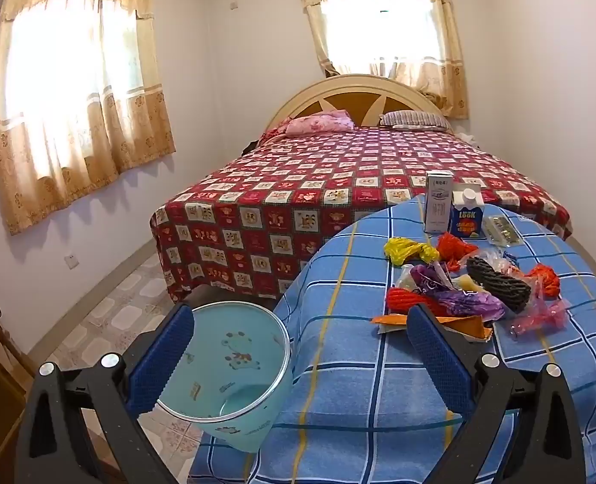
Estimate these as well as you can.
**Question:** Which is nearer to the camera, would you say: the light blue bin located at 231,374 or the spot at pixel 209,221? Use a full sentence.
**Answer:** Between the light blue bin located at 231,374 and the spot at pixel 209,221, the one more in the foreground is the light blue bin located at 231,374.

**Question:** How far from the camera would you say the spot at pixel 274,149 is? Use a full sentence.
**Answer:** The distance from the camera to the spot at pixel 274,149 is 175.9 cm.

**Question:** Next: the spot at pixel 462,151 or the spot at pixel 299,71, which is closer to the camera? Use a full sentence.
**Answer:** When the spot at pixel 462,151 and the spot at pixel 299,71 are compared by distance to the camera, the closer is the spot at pixel 462,151.

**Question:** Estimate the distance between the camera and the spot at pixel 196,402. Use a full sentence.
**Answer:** The range from the camera to the spot at pixel 196,402 is 39.4 cm.

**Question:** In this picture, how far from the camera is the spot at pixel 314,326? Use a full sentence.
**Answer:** Seen from the camera, the spot at pixel 314,326 lies at a depth of 34.6 cm.

